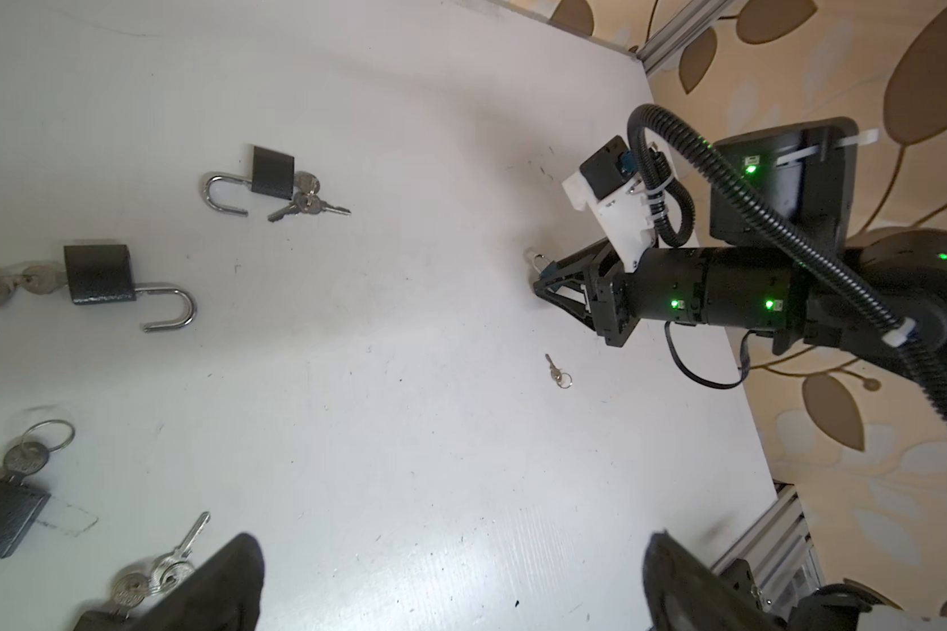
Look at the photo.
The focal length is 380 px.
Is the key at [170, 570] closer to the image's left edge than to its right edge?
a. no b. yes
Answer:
b
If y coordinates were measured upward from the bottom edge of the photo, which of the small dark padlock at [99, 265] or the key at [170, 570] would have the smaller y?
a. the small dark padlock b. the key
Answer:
b
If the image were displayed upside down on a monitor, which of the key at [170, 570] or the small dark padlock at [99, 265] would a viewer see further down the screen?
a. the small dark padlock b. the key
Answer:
a
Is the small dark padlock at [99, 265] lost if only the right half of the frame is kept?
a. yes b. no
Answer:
a
